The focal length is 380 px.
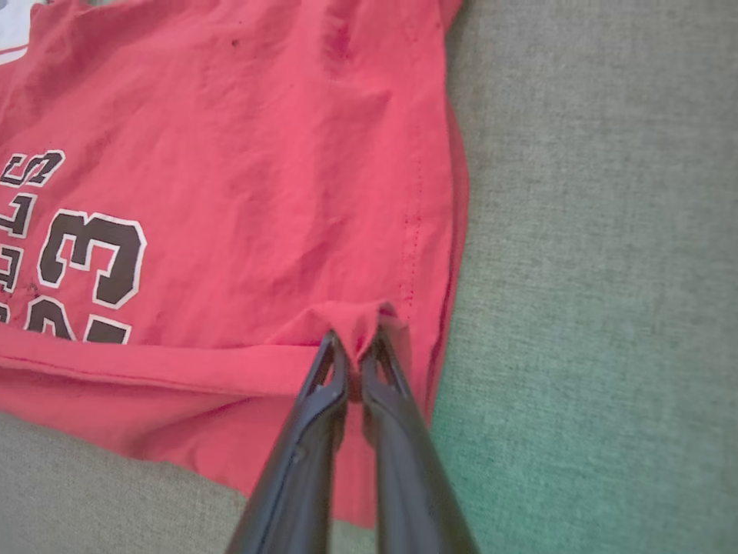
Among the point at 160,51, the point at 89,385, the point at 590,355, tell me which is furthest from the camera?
the point at 160,51

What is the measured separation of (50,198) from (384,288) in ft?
0.650

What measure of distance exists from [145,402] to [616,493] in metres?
0.168

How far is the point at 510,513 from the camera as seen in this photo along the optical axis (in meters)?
0.114

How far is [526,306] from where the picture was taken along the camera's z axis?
12.3 centimetres

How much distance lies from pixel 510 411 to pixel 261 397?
0.080 meters

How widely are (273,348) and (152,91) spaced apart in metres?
0.148

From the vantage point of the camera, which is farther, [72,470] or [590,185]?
[72,470]

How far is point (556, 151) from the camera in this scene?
131mm

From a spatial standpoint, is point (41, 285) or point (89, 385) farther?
point (41, 285)

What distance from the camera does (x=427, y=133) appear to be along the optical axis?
0.135 metres

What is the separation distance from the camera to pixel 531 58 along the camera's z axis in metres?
0.141

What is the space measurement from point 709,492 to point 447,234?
0.342ft

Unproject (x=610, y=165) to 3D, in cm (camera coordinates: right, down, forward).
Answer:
(7.6, -3.5, 12.5)

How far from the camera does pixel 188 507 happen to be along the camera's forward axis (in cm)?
14.8

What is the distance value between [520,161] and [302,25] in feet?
0.362

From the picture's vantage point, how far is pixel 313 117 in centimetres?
15.1

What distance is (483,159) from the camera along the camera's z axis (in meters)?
0.137

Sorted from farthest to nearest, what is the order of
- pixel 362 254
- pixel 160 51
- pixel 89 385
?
pixel 160 51, pixel 89 385, pixel 362 254

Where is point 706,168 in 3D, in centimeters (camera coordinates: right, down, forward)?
(10.2, -3.3, 11.8)

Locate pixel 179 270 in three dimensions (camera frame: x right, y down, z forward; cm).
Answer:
(-8.1, -0.3, 15.8)

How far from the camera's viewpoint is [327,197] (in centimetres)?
14.3

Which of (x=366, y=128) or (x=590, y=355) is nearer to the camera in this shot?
(x=590, y=355)
